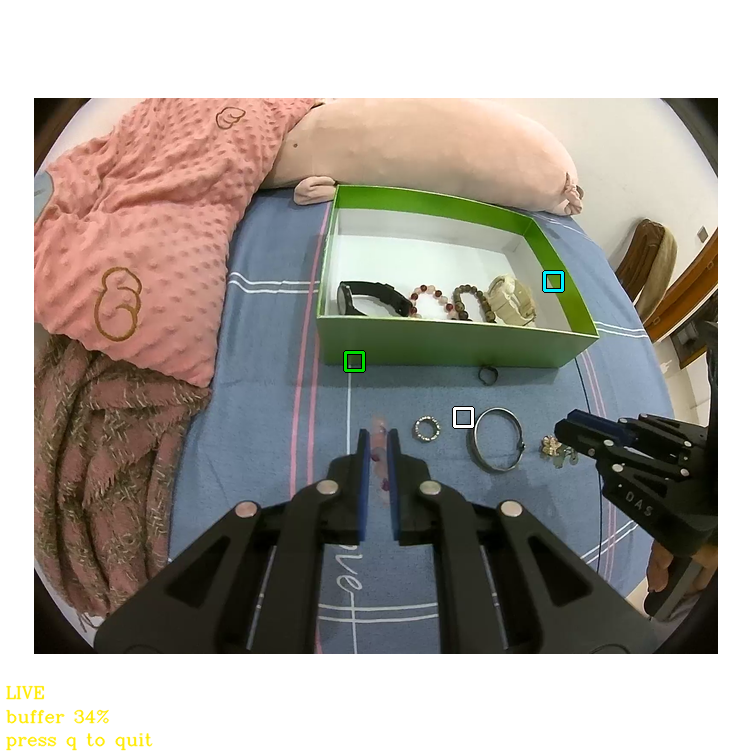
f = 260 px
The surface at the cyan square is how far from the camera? 26.7 centimeters
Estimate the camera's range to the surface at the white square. 23.0 centimeters
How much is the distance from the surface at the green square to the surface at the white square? 11.1 centimeters
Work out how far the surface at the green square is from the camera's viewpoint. 23.3 centimeters
